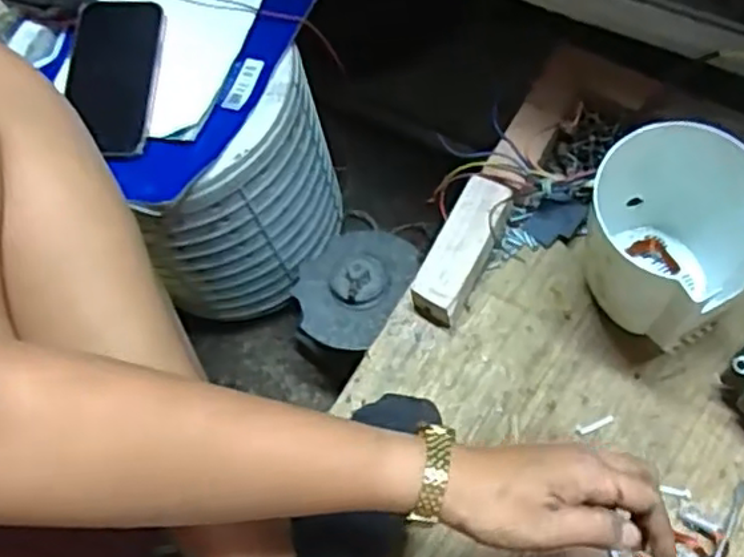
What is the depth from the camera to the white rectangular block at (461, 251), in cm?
66.6
